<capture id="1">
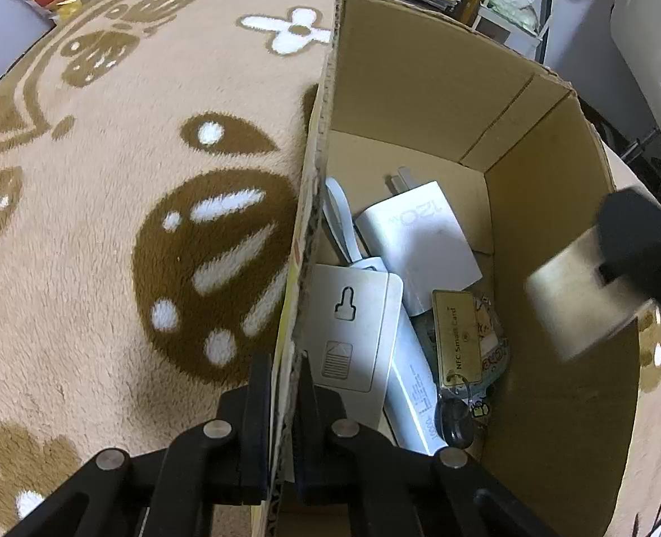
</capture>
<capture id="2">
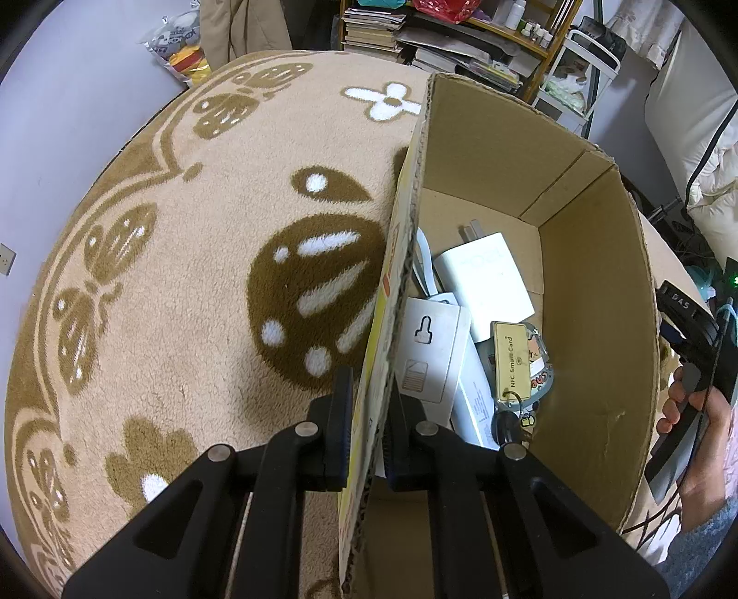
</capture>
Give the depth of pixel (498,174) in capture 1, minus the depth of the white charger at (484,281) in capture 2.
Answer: 56 millimeters
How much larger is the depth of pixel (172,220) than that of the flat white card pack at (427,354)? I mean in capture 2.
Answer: About 46 millimeters
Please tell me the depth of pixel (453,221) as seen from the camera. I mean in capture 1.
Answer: About 189 millimeters
